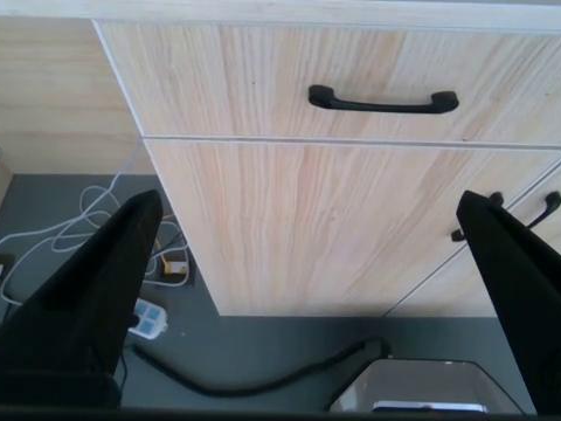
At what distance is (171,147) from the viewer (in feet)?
1.296

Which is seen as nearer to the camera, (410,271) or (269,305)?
(410,271)

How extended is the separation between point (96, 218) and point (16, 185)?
26.9cm

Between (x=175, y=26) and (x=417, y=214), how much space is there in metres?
0.383

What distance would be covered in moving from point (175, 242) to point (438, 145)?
848mm

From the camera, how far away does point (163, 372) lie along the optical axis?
0.960 m

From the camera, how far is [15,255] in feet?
3.493

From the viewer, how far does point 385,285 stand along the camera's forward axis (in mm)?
785

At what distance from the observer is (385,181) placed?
0.453 meters

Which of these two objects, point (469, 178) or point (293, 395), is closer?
point (469, 178)

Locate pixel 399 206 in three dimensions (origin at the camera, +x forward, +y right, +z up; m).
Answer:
(0.504, 0.155, 0.005)

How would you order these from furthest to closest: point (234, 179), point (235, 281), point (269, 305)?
point (269, 305) → point (235, 281) → point (234, 179)

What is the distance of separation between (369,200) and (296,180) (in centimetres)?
10.4

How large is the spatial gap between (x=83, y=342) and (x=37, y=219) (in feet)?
4.007

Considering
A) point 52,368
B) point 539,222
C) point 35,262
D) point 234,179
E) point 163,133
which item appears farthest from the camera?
point 35,262

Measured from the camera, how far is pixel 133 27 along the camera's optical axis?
0.909 ft

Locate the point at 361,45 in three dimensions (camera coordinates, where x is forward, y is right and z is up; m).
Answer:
(0.291, 0.061, 0.123)

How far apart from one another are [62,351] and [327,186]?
0.403m

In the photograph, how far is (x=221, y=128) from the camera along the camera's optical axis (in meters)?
0.371

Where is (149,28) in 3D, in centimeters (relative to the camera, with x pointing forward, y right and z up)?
(27.7, -9.2, 12.8)

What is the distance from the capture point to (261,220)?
1.751ft

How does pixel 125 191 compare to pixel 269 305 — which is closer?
pixel 269 305

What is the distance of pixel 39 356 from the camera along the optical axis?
0.071m
